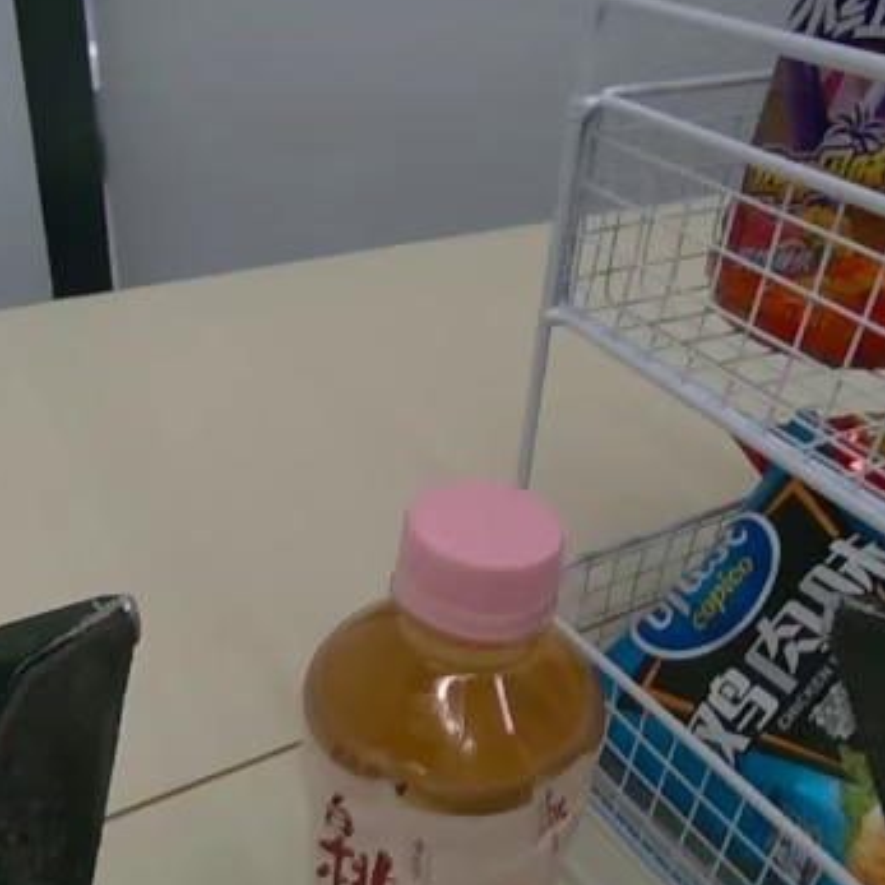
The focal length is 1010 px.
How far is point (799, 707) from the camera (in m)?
0.258
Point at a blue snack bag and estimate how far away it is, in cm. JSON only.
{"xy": [733, 651], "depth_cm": 27.6}
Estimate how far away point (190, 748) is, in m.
0.330
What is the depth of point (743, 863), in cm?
27.1
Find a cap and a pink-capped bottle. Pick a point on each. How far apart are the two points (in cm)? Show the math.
Cap: pixel (483, 544), depth ≈ 17.6 cm
Pink-capped bottle: pixel (455, 715), depth ≈ 18.3 cm
Difference in the image plane ≈ 3.2 cm
Depth difference = 18.3 - 17.6 = 0.7 cm
Straight-line distance = √(difference in the image plane² + depth difference²) = √(3.2² + 0.7²) = 3.3 cm
